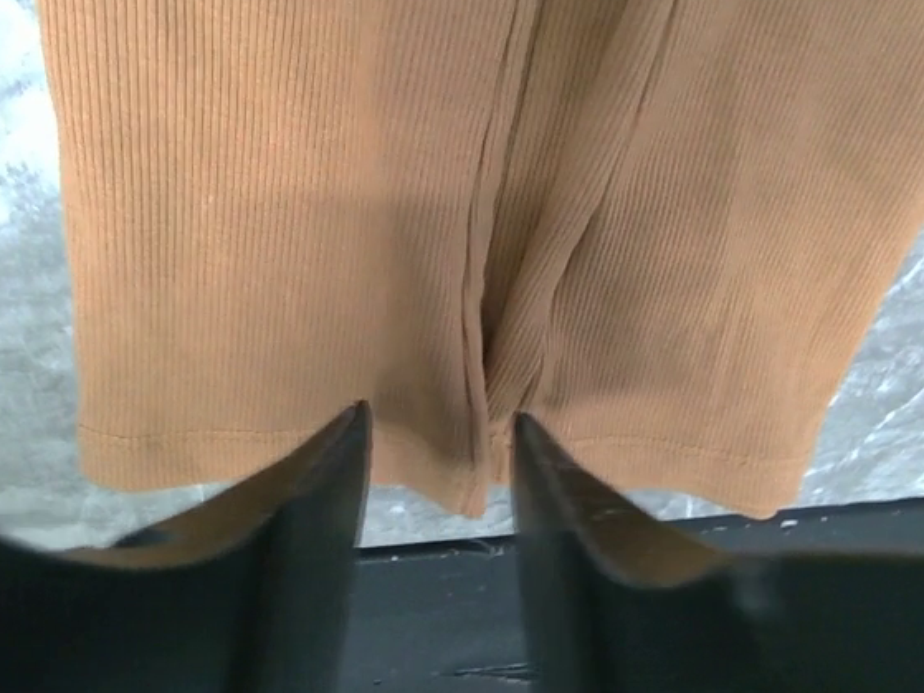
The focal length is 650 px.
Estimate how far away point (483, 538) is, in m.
0.21
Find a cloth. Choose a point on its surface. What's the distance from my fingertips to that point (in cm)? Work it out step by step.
Where the fingertips would meet: at (439, 423), depth ≈ 14.9 cm
Cloth: at (609, 192), depth ≈ 14.7 cm
Ahead = object depth - fingertip depth = 14.7 - 14.9 = -0.2 cm
Right of the fingertips ≈ 3.9 cm
Down from the fingertips ≈ -5.3 cm
Total distance = sqrt(ahead^2 + right^2 + down^2) = sqrt((-0.2)^2 + 3.9^2 + (-5.3)^2) = 6.6 cm
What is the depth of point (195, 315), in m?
0.15
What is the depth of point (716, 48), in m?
0.13
